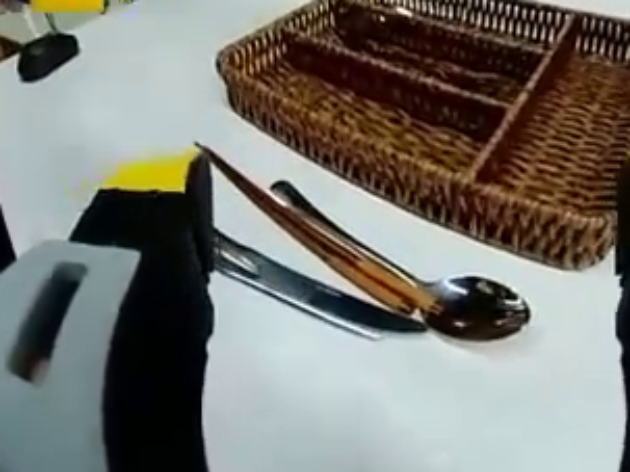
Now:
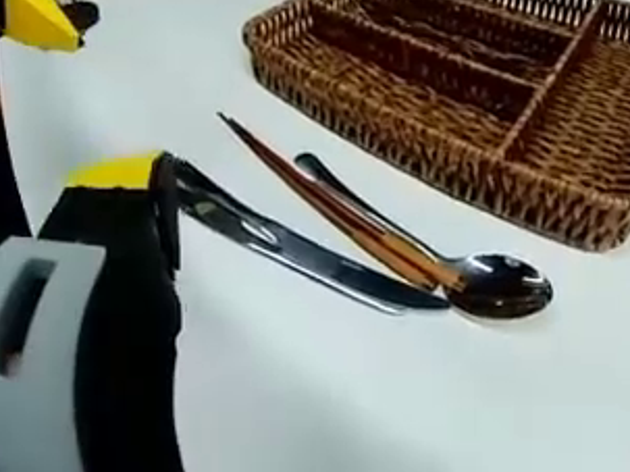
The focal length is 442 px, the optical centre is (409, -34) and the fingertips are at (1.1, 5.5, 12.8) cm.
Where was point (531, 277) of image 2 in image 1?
[507, 299]
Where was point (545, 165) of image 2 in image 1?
[520, 185]
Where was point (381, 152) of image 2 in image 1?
[355, 178]
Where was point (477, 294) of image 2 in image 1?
[454, 316]
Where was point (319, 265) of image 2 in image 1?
[296, 291]
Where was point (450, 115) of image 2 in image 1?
[423, 138]
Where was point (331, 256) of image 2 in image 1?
[308, 282]
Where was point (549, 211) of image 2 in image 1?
[525, 231]
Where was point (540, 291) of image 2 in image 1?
[517, 313]
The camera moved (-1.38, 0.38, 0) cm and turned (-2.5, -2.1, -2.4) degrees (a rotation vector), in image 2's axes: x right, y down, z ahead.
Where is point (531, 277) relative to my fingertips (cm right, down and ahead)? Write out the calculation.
Match in image 1: (507, 299)
Lens distortion: too large to triangulate
Estimated depth ~ 18.7 cm
Right of the camera ~ 6.5 cm
Down from the camera ~ 16.7 cm
Offset = (right, down, depth) - fingertips = (6.5, 16.7, 18.7) - (1.1, 5.5, 12.8) = (5.4, 11.2, 5.9) cm
Would closing now pinch that exact spot? no
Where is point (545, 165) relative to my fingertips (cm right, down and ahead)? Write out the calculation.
Match in image 1: (520, 185)
Lens distortion: too large to triangulate
Estimated depth ~ 28.1 cm
Right of the camera ~ 9.7 cm
Down from the camera ~ 14.2 cm
Offset = (right, down, depth) - fingertips = (9.7, 14.2, 28.1) - (1.1, 5.5, 12.8) = (8.6, 8.7, 15.3) cm
Would closing now pinch that exact spot? no
